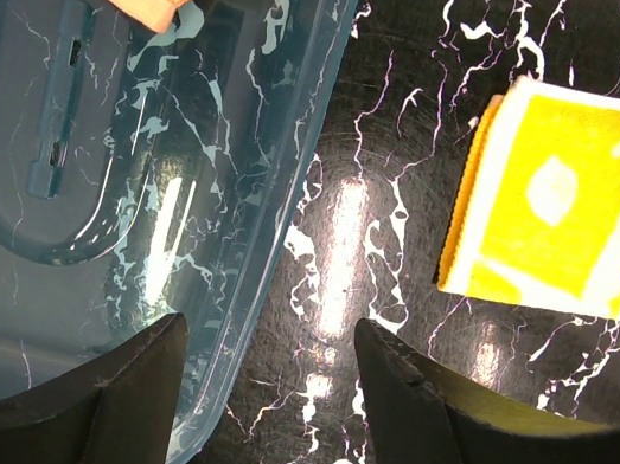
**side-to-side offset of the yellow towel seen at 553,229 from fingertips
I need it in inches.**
6.5 inches right or so.

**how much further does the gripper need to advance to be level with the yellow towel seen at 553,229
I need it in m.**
0.113 meters or so.

